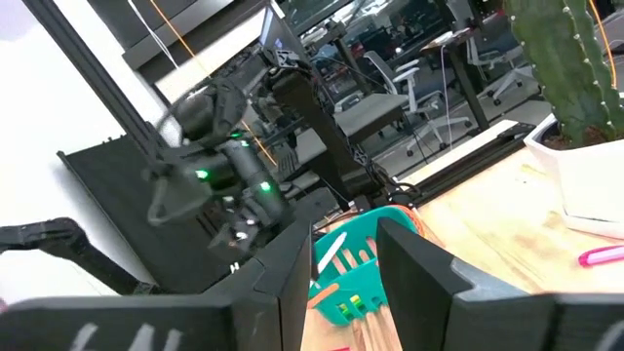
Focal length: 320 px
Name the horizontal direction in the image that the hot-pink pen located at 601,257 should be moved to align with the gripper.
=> left
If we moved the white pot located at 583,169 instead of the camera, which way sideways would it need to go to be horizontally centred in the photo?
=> left
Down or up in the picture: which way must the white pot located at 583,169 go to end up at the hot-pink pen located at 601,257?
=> down
